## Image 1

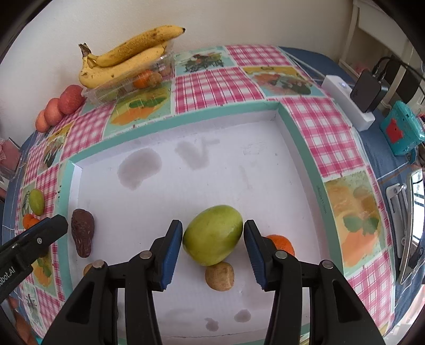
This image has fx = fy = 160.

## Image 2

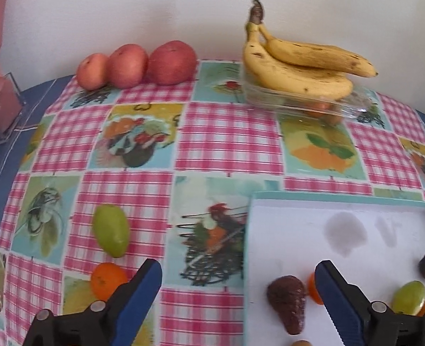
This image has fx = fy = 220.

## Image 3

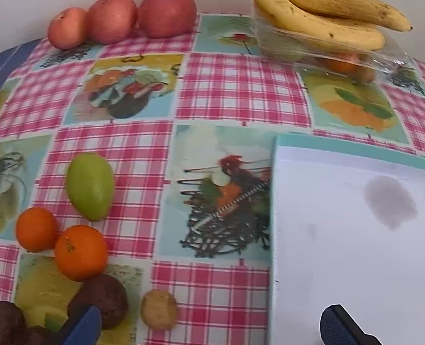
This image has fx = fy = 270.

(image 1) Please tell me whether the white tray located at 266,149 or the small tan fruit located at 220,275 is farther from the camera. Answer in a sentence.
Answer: Between the white tray located at 266,149 and the small tan fruit located at 220,275, the object deeper in the scene is the white tray.
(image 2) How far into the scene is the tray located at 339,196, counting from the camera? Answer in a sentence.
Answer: The tray located at 339,196 is at a depth of 19.6 cm.
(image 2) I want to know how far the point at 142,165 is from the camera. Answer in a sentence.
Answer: The point at 142,165 appears at a camera distance of 24.9 cm.
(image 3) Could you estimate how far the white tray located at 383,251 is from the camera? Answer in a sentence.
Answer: The depth at the white tray located at 383,251 is 16.9 cm.
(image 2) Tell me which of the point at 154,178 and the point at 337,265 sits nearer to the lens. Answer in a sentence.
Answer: Of the point at 154,178 and the point at 337,265, the shallower in depth is the point at 337,265.
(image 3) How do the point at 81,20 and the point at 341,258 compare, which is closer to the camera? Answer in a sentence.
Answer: In the comparison between the point at 81,20 and the point at 341,258, the closer to the camera is the point at 341,258.
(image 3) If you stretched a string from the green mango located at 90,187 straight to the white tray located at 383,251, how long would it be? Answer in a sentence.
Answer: The vector from the green mango located at 90,187 to the white tray located at 383,251 has a length of 22.4 cm.
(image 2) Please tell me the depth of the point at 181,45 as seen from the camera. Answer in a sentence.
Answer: The z-distance from the camera to the point at 181,45 is 30.0 cm.
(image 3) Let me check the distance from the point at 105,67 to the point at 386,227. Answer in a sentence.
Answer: The estimated distance from the point at 386,227 to the point at 105,67 is 34.1 cm.
